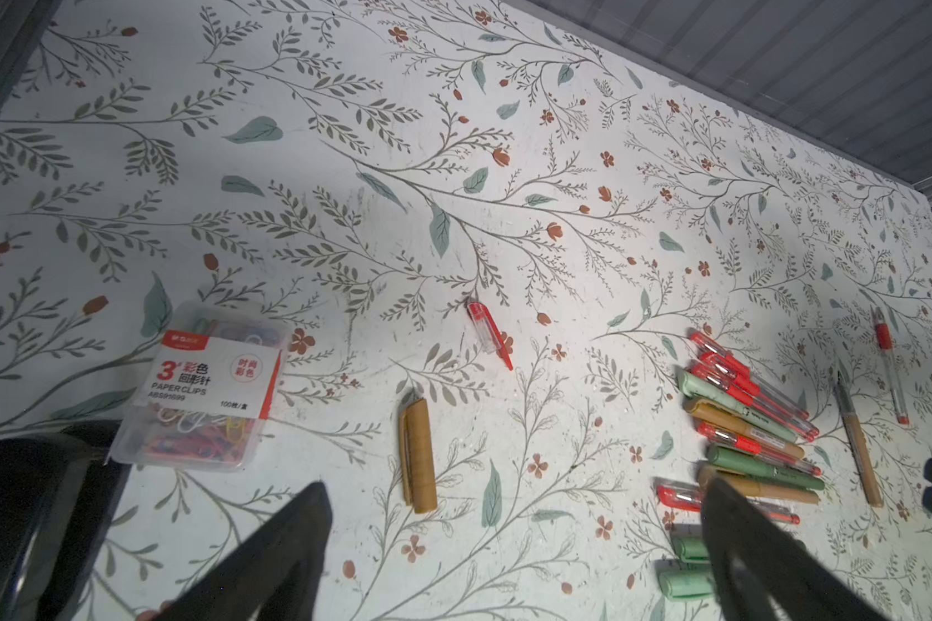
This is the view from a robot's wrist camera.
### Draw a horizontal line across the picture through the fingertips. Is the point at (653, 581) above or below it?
below

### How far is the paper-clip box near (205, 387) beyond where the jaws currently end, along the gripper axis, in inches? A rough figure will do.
approx. 3 in

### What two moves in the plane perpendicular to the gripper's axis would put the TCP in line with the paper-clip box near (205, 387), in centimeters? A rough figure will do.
left 14 cm, down 3 cm

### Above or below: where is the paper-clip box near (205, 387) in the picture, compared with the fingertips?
above

